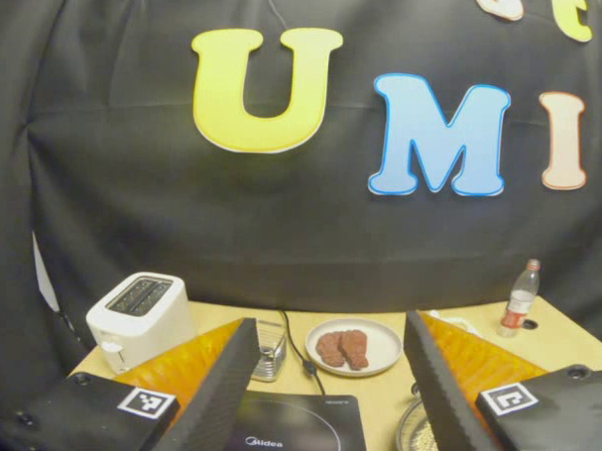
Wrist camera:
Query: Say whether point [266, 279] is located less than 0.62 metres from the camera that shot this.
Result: No.
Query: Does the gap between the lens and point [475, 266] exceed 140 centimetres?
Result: No.
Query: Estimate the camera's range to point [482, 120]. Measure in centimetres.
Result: ~66.1 centimetres.
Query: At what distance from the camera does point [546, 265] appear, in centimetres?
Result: ~77.1 centimetres.
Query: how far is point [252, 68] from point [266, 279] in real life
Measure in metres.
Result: ~0.594 metres.
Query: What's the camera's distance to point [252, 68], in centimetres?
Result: ~65.1 centimetres.
